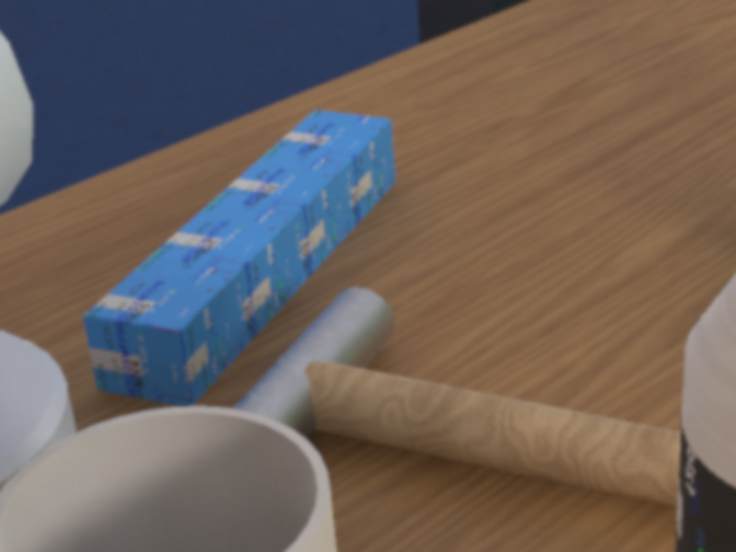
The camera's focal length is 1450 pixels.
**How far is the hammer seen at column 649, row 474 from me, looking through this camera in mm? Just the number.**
472

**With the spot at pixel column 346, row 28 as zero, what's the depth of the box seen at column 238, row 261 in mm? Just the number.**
-2208

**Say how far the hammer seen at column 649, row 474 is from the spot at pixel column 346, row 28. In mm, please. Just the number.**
2384

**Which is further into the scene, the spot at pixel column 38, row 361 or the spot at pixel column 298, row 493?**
spot at pixel column 38, row 361

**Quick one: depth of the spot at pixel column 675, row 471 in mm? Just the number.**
468

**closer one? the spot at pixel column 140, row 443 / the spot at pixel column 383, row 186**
spot at pixel column 140, row 443

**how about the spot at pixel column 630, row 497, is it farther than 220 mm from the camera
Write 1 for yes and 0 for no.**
1

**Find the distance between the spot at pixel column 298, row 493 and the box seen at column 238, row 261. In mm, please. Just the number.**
204

